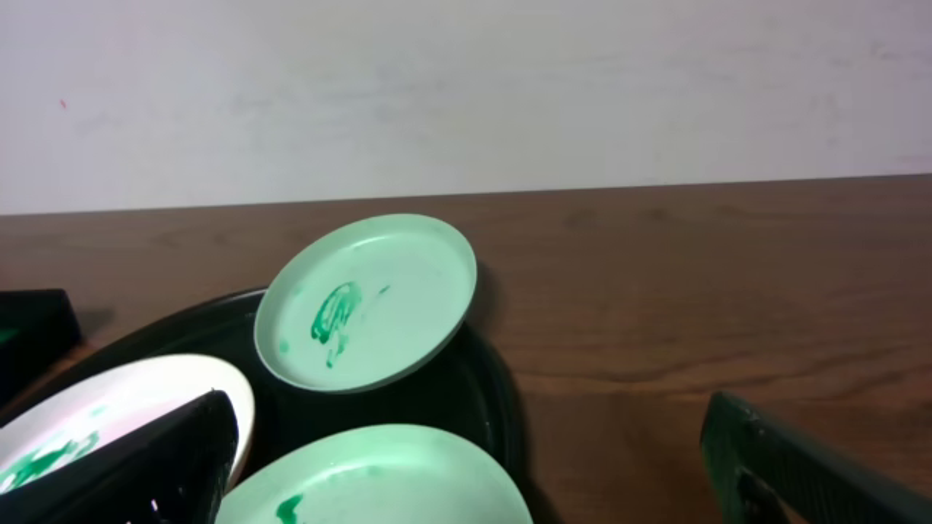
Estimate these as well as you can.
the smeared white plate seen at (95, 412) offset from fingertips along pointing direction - 182 millimeters
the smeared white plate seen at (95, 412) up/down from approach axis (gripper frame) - down 164 millimeters
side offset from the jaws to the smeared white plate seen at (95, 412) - left 260 millimeters
